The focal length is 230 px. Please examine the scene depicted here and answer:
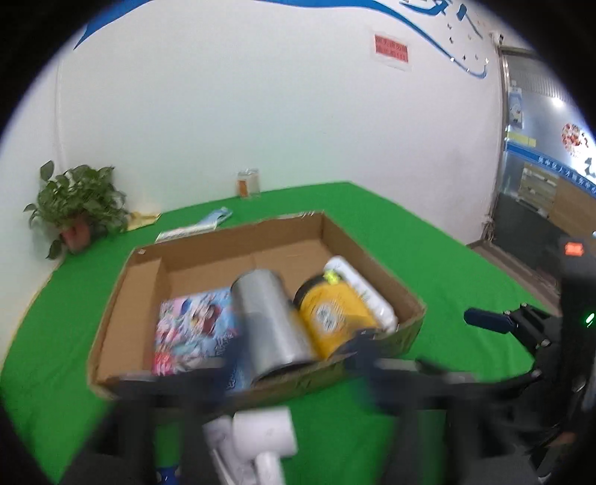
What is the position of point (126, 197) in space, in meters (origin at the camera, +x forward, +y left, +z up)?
(0.682, 0.671, 0.228)

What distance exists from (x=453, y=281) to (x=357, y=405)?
0.311 meters

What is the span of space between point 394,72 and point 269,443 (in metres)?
1.254

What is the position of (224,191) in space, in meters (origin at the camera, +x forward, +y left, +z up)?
(0.827, 0.286, 0.250)

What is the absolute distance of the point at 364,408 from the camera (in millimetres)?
207

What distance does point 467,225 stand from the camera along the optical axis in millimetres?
1465

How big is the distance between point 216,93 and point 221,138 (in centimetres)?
17.6

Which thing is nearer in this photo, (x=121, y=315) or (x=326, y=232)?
(x=121, y=315)

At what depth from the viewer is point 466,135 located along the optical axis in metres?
1.028

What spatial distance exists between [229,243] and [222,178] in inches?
18.34

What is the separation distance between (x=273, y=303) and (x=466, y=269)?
0.419 metres

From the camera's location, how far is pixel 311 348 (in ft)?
0.687

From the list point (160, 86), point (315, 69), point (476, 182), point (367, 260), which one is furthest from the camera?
point (476, 182)

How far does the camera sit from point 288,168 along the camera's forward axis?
862 mm

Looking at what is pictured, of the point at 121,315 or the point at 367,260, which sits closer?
the point at 121,315

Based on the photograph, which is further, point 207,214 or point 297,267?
point 207,214

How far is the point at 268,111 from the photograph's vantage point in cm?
71.7

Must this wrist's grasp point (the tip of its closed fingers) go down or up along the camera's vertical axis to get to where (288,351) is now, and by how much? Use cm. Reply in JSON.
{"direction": "down", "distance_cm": 5.1}

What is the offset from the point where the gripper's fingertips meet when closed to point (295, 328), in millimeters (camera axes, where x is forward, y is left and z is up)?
(90, 4, -36)

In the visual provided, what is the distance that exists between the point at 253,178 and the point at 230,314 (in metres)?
0.612

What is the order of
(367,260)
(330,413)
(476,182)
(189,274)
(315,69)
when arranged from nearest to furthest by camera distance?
1. (330,413)
2. (367,260)
3. (189,274)
4. (315,69)
5. (476,182)

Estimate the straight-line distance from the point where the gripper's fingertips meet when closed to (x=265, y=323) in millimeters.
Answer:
105

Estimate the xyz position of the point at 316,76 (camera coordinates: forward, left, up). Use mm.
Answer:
(684, -69, 698)

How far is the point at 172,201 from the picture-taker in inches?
30.24

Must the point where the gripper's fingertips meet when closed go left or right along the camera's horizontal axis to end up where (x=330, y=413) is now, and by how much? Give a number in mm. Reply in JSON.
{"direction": "right", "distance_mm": 34}

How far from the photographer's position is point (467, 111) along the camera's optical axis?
36.65 inches

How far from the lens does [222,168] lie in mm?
778
